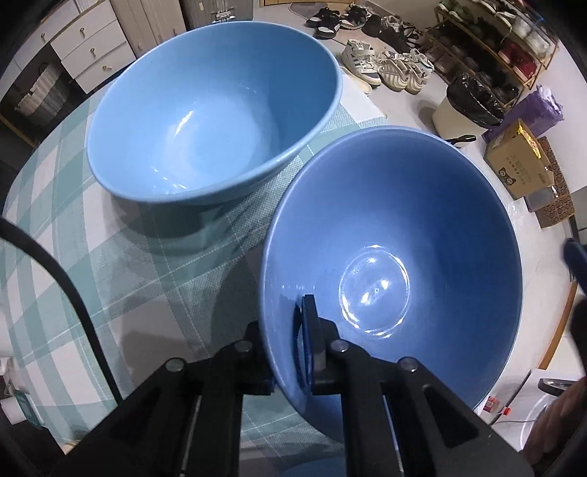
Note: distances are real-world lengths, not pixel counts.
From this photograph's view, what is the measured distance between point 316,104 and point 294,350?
0.14 m

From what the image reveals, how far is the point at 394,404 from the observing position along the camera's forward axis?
2.23 inches

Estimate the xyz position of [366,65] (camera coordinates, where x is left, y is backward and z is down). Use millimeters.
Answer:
(-326, -713, -777)

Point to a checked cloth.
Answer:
(73, 235)

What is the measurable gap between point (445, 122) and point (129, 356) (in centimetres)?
111.8

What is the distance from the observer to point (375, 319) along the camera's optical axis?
14.7 centimetres

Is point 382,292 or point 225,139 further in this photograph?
point 225,139

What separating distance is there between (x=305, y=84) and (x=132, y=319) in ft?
0.77

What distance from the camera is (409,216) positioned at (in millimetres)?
147

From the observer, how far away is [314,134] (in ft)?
0.30

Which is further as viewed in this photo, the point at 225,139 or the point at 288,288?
the point at 225,139

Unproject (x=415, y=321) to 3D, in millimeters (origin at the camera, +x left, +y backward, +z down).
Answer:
(-93, -144, 59)

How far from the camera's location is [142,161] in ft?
0.44

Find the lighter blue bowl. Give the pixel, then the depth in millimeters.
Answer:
(206,110), 174 millimeters

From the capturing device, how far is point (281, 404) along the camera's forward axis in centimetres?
14.9

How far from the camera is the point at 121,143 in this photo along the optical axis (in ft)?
0.36

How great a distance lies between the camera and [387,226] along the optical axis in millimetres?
151

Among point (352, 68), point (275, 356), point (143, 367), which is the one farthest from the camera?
point (352, 68)

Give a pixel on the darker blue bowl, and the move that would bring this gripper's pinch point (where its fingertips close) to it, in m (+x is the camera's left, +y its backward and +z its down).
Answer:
[404, 239], offset (-0.084, -0.023, -0.038)

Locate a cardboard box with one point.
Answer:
(517, 161)

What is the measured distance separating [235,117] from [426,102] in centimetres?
110.7
